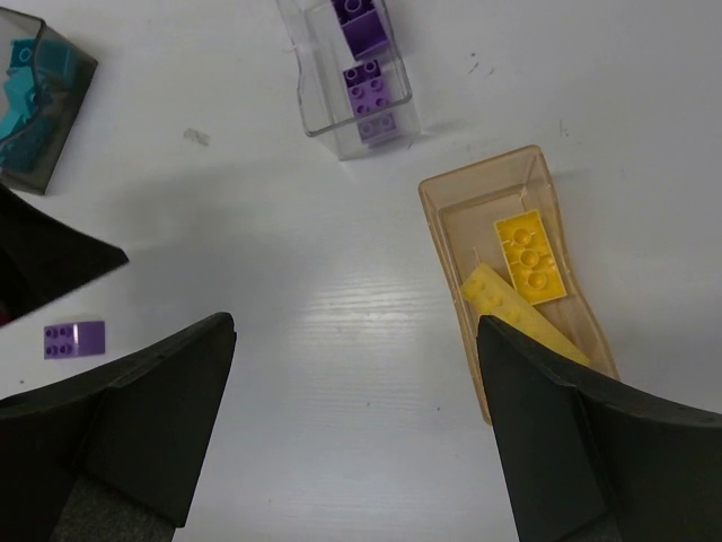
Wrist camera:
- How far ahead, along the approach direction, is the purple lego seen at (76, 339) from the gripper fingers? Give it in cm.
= 12.5
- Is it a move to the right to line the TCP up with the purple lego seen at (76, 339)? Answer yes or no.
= No
